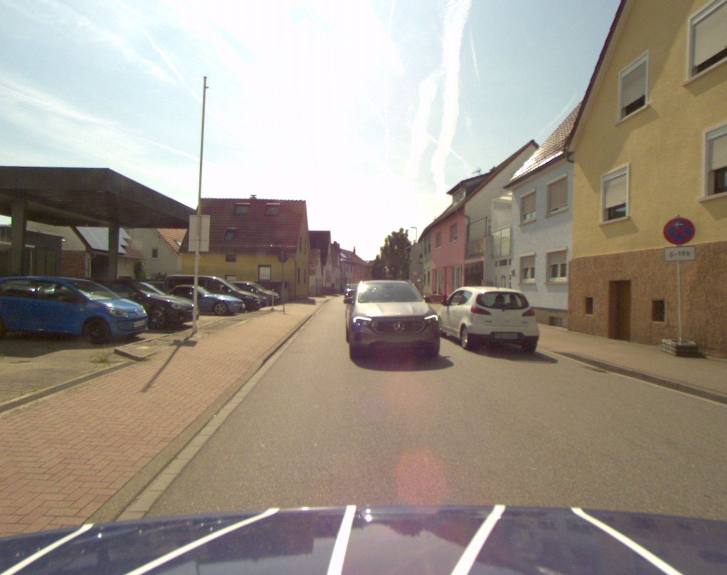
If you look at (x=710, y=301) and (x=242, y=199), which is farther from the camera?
(x=242, y=199)

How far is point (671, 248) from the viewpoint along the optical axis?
9548 mm

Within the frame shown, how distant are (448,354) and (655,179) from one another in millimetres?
6675

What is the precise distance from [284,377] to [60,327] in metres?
5.11

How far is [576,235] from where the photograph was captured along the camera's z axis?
14486 mm

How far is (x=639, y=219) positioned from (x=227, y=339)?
11.1 metres

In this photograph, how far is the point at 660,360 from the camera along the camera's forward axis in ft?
31.6

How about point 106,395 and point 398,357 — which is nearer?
point 106,395

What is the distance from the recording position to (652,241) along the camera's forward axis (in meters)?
11.0

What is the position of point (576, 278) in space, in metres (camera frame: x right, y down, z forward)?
(6.88, -0.28, 14.40)

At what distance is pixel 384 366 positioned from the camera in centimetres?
884

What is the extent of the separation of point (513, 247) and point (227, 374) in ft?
52.3

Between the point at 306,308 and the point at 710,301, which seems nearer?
the point at 710,301

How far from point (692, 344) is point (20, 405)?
1221cm

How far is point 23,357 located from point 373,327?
23.3ft

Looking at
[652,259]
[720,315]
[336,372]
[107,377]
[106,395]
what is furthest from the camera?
[652,259]

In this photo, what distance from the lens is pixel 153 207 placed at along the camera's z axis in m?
14.5

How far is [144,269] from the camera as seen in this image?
129 ft

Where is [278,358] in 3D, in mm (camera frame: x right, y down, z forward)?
(-1933, 1595, 9834)

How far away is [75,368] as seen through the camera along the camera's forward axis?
311 inches

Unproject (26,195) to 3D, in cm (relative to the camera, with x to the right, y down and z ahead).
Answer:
(-999, -270, 1272)

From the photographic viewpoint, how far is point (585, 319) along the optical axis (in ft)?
45.4

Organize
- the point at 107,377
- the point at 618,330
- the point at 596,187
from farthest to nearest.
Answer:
1. the point at 596,187
2. the point at 618,330
3. the point at 107,377
